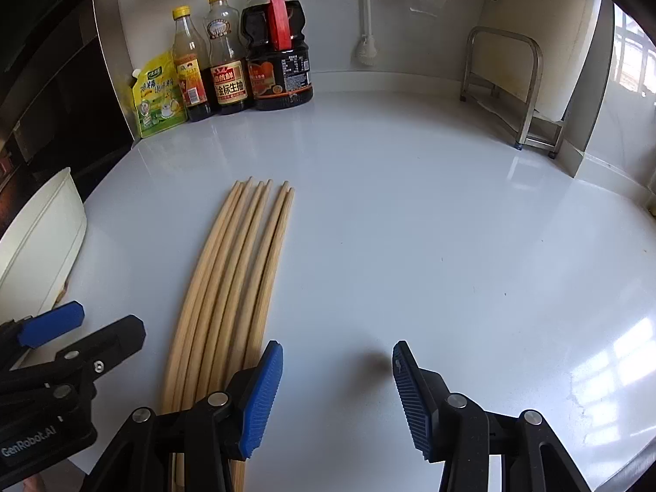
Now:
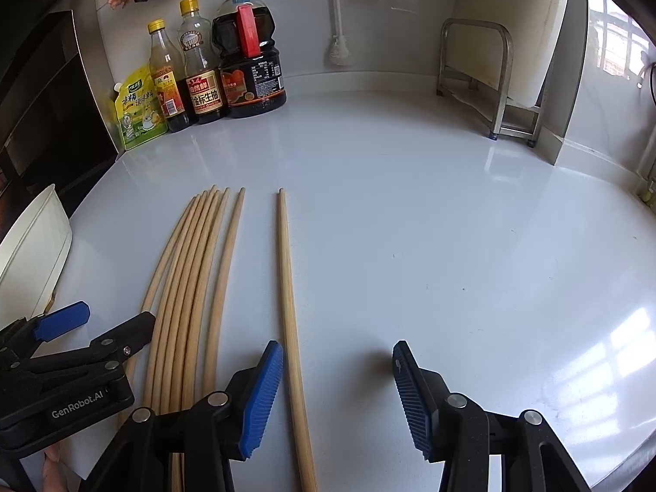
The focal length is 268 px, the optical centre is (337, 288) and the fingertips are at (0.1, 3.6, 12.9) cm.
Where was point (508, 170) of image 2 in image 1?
[528, 180]
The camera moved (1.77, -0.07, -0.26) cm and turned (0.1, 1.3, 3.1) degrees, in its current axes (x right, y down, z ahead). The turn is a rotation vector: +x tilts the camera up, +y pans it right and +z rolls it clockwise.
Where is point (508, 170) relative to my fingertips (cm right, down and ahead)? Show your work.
In image 1: (528, 180)
Lens distortion: too large to triangulate
Depth by eye: about 22.4 cm
Right of the camera: about 18.4 cm
Down from the camera: about -12.6 cm
From the fingertips = (right, down, depth) - fingertips = (18.4, -12.6, 22.4) - (0.1, 3.6, 12.9) = (18.3, -16.2, 9.5) cm
Is that point where the fingertips would close? no
